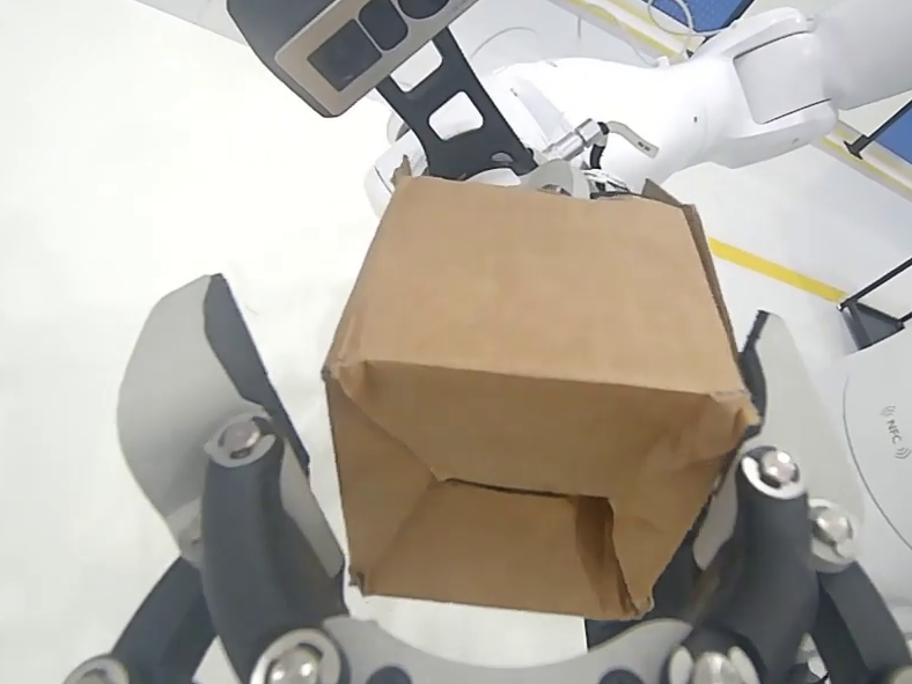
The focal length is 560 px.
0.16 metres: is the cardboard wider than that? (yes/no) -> No.
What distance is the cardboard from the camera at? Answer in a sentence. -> It's roughly 0.096 metres from the lens.
